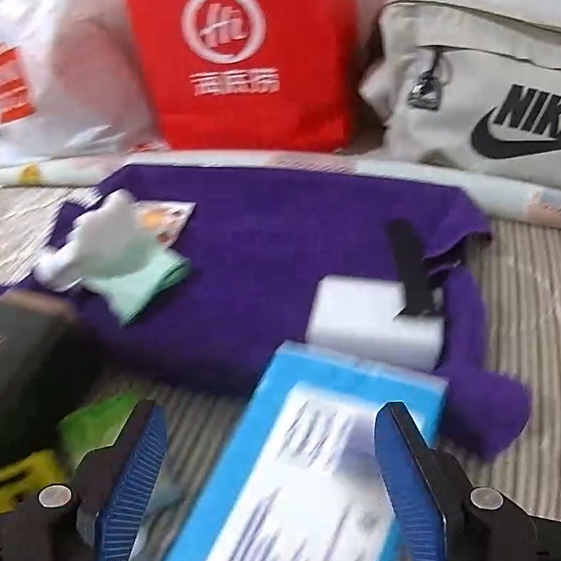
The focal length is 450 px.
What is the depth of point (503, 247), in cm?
34.7
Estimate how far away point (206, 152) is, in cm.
43.9
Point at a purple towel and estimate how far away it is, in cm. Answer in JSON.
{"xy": [263, 235], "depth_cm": 38.1}
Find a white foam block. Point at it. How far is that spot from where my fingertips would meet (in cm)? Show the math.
Where the fingertips would meet: pixel (274, 418), depth ~ 12.9 cm
White foam block: pixel (356, 317), depth ~ 26.5 cm
Forward = object depth - fingertip depth = 26.5 - 12.9 = 13.6 cm
Right of the fingertips ~ 5.0 cm
Down from the fingertips ~ -2.4 cm
Distance = sqrt(forward**2 + right**2 + down**2) = sqrt(13.6**2 + 5.0**2 + (-2.4)**2) = 14.7 cm
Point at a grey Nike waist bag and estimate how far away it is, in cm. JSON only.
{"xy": [473, 87], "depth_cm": 34.1}
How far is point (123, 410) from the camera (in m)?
0.251
